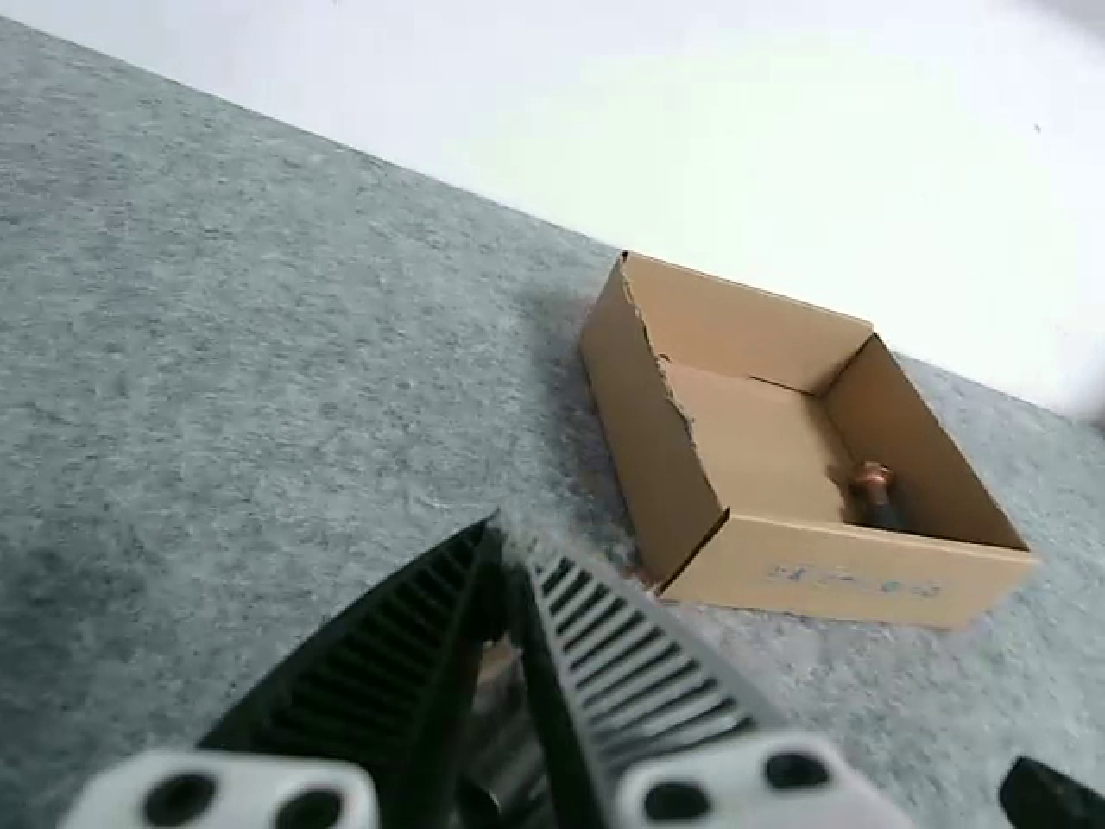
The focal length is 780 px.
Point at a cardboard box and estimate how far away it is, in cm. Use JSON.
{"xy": [786, 441], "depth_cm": 38.7}
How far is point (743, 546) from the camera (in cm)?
26.0
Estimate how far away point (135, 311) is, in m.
0.279
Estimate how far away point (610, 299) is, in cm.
35.6
